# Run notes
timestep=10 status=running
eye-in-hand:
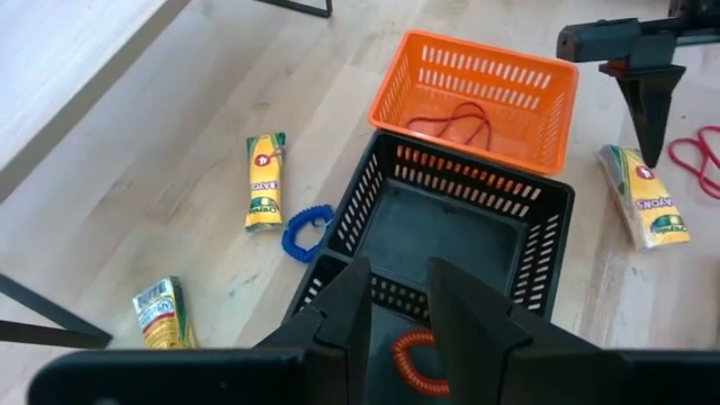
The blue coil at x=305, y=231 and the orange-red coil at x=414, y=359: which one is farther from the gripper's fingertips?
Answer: the blue coil
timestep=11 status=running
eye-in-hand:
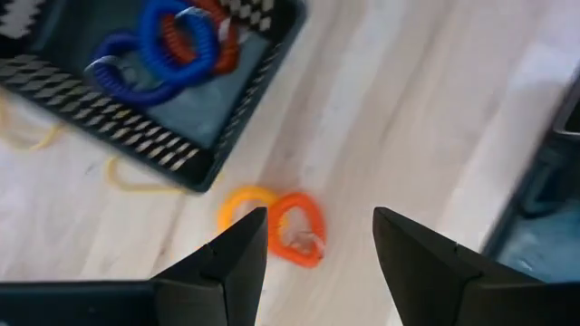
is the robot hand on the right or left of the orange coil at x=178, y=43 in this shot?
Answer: right
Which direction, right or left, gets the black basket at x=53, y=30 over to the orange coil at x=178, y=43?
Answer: right
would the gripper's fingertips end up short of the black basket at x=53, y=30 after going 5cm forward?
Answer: yes
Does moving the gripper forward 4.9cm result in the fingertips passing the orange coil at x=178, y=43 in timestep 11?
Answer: no
